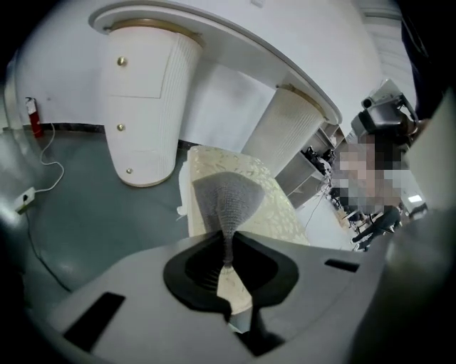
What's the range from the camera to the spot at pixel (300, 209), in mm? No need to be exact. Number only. 1611
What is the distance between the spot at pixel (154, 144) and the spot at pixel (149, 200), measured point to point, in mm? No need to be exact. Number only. 299
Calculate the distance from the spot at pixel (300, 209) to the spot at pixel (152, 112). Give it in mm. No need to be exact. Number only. 2142
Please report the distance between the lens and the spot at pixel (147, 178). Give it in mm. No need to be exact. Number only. 485
